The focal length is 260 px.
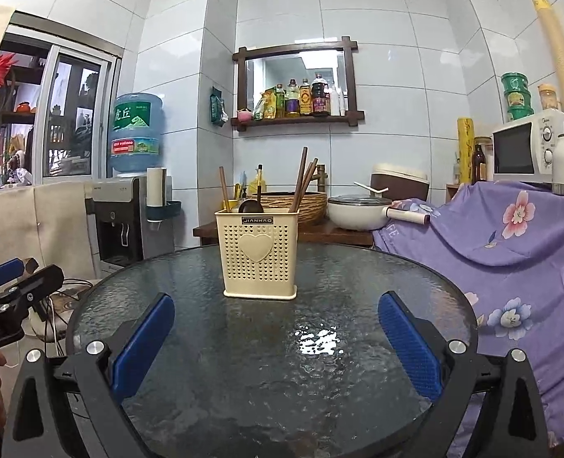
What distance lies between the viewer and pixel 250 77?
1399mm

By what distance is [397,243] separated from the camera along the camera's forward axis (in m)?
0.890

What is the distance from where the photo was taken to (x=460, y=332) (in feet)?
0.937

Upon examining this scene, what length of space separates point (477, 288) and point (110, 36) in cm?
200.8

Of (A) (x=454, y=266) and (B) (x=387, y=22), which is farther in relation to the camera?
(B) (x=387, y=22)

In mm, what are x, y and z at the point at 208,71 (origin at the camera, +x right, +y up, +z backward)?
(-387, 830, -1120)

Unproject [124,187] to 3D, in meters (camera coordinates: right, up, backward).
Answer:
(-0.667, 0.173, -0.927)

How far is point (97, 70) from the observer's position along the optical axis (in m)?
0.912

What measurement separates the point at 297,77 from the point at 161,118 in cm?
81.9

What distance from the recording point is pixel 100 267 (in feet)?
3.488

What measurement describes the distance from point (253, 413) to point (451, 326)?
1.007ft

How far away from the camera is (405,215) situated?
0.871m

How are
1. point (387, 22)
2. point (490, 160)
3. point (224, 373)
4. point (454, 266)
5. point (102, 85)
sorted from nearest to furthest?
point (224, 373) → point (454, 266) → point (490, 160) → point (102, 85) → point (387, 22)

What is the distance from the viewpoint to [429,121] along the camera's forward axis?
118.6 cm

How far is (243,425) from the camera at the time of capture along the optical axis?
178mm

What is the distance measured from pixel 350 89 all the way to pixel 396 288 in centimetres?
119.3

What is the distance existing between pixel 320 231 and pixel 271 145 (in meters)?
0.677

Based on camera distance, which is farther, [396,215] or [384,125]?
[384,125]

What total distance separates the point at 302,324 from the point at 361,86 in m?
1.371

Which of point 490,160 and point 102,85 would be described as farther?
point 102,85

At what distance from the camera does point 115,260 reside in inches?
41.50

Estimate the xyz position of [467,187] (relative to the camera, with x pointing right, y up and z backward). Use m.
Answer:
(0.867, 0.183, -0.948)

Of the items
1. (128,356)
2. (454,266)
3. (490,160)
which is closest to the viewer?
(128,356)
